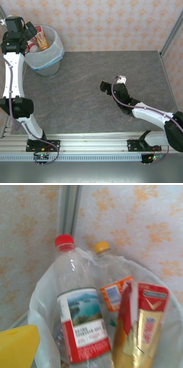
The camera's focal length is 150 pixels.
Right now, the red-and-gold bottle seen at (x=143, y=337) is 13 cm from the gripper tips.
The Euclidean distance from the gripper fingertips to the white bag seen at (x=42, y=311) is 15 cm.
